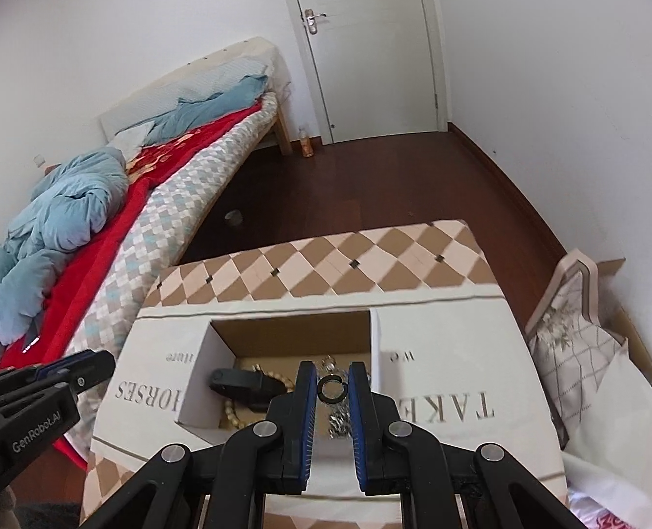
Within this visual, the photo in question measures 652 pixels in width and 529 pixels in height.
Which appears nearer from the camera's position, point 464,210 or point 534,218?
point 534,218

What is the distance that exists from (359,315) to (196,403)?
181 millimetres

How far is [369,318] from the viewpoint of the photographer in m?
0.28

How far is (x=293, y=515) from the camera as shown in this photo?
198 millimetres

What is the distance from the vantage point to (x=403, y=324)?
333 mm

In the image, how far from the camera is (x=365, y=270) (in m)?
0.41

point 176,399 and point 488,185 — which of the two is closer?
point 176,399

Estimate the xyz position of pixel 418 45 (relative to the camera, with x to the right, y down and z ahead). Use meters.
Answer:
(0.599, -1.487, 1.548)

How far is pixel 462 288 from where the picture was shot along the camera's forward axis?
13.83 inches

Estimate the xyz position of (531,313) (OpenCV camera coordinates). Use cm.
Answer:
(64.6, 13.9, 77.5)

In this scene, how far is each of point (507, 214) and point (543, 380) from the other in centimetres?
87.4

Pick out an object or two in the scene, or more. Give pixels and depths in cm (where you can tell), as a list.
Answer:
- box (197,367): 26.6 cm
- silver chain (338,421)
- watch (241,384): 26.1 cm

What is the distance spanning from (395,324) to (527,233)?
3.433 ft

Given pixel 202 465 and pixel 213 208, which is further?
pixel 213 208

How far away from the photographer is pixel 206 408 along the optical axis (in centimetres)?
26.1

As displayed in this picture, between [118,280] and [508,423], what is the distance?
70.3 centimetres

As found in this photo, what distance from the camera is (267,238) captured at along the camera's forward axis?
1343 millimetres

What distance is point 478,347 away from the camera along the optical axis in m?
0.29
